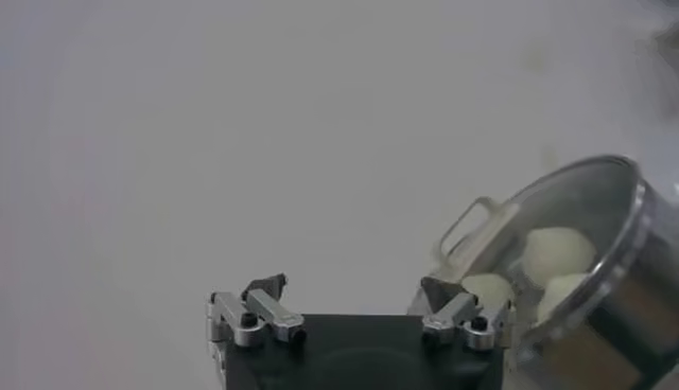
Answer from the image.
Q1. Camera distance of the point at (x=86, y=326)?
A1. Around 52.6 cm.

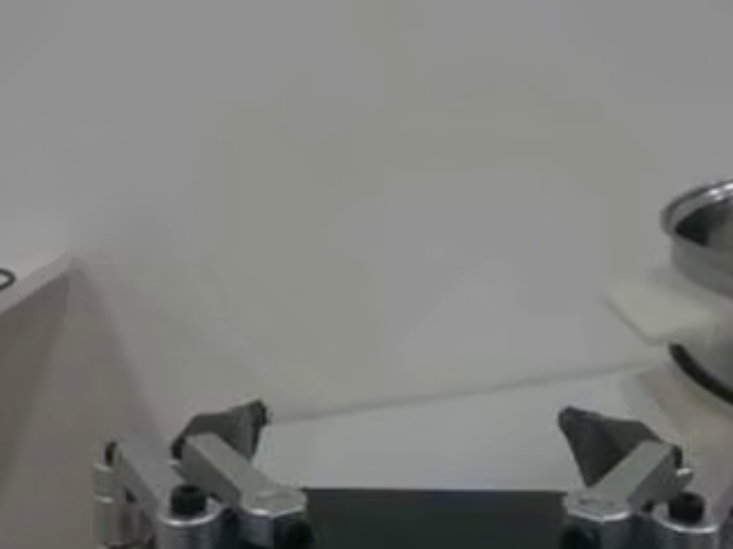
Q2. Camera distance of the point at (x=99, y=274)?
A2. Around 74.6 cm.

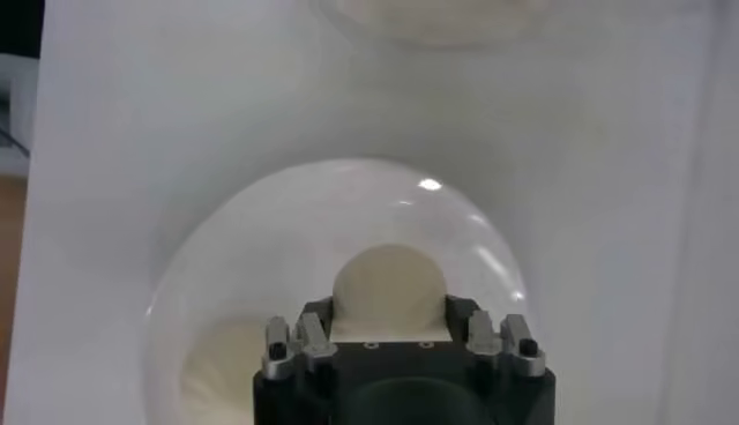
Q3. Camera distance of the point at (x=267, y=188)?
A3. Around 28.6 cm.

